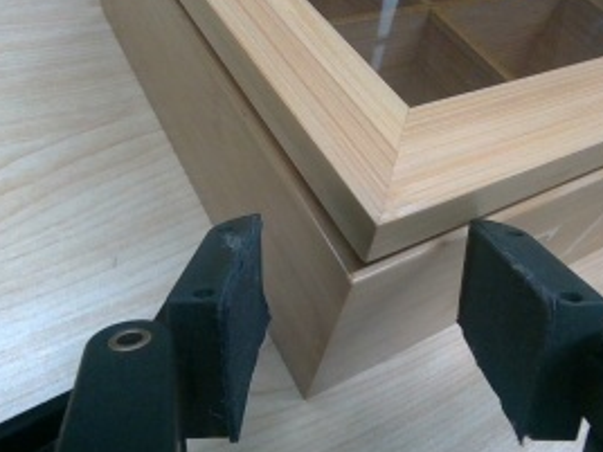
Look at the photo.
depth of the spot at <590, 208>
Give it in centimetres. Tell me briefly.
Roughly 13.7 centimetres from the viewpoint.

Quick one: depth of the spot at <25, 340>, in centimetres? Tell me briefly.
Roughly 15.4 centimetres from the viewpoint.

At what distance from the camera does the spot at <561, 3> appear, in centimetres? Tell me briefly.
19.4 centimetres or so.

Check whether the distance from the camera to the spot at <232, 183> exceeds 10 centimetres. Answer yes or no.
Yes

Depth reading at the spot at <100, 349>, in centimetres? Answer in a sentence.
The spot at <100, 349> sits about 6.8 centimetres away.

